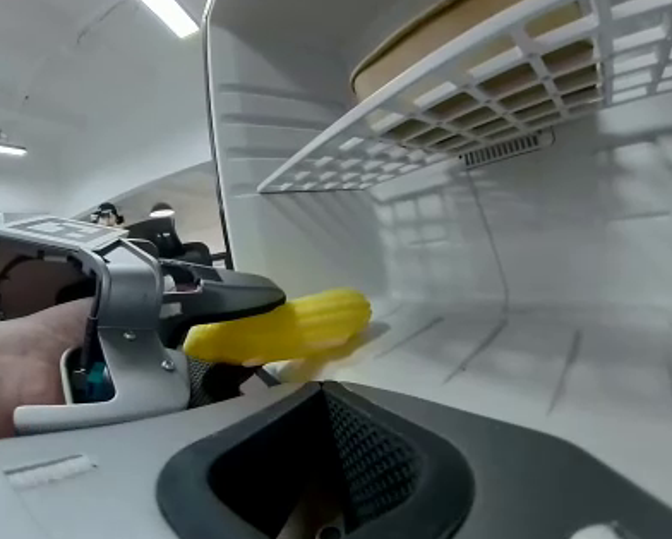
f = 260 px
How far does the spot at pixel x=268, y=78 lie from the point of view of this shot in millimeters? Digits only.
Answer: 267
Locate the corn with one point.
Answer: x=288, y=318
